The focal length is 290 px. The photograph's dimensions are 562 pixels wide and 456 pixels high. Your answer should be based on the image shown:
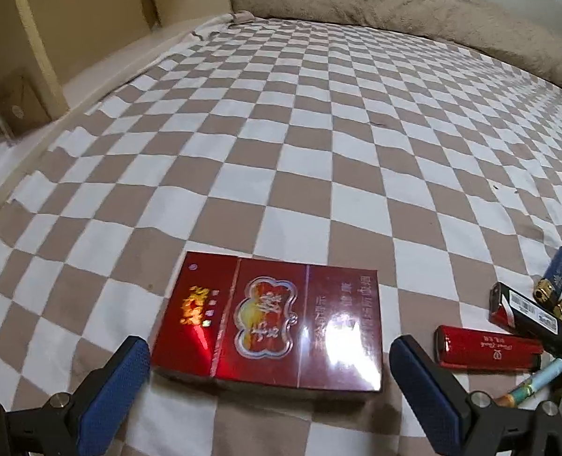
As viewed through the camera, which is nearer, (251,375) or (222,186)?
(251,375)

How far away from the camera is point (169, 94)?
1.014 feet

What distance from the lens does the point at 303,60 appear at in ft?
1.321

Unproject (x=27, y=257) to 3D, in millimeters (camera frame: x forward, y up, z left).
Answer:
(147, -15, 182)

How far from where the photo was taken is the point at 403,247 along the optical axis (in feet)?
0.535

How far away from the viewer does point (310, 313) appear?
10.8 cm

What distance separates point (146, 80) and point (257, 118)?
0.726ft

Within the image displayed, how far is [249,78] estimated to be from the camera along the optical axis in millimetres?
340

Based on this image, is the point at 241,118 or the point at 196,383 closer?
the point at 196,383

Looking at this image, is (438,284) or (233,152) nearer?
(438,284)

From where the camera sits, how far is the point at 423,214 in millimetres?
185

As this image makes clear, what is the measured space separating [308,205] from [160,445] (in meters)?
0.156

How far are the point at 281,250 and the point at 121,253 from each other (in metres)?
0.094

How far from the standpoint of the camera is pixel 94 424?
0.180 feet

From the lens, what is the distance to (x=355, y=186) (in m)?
0.199

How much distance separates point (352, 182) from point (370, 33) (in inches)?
26.43

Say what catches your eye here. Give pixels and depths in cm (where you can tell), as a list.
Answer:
- flat red cigarette pack [266, 324]: 10.4 cm
- red lighter [488, 350]: 10.8 cm
- checked bedsheet [317, 146]: 23.1 cm
- blue lighter [556, 275]

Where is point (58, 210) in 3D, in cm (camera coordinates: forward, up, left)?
(17.8, 1.9, 17.4)
